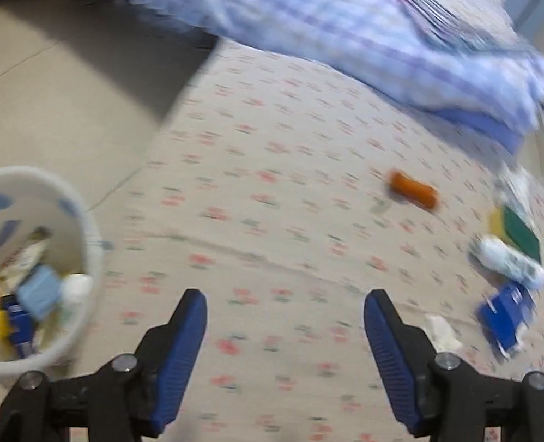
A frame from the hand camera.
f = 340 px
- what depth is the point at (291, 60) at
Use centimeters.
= 42.2
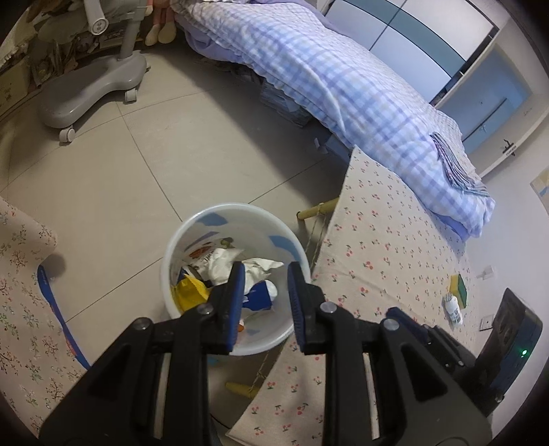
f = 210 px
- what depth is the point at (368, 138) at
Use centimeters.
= 50.3
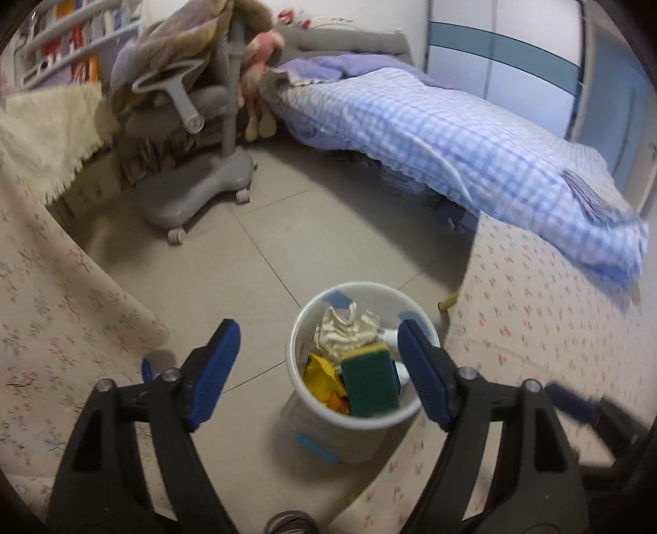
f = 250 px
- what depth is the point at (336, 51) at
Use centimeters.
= 126.0
